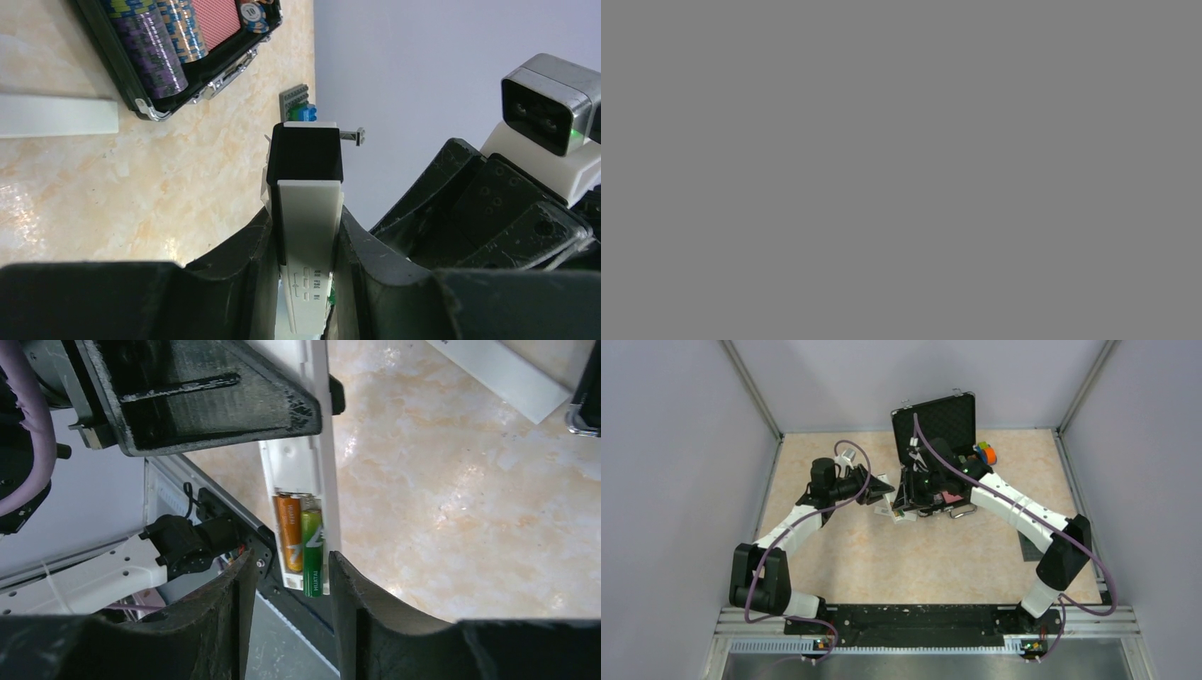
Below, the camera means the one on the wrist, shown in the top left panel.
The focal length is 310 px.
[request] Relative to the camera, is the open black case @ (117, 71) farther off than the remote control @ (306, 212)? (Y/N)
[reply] Y.
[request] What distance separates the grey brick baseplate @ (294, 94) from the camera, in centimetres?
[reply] 61.0 cm from the camera.
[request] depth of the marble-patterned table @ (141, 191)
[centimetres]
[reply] I'd say 30.3 cm.
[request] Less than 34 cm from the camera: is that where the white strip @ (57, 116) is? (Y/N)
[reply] Y.
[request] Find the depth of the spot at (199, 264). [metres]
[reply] The camera is 0.075 m from the spot at (199, 264).
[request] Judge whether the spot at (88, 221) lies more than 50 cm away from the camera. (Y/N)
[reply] N.
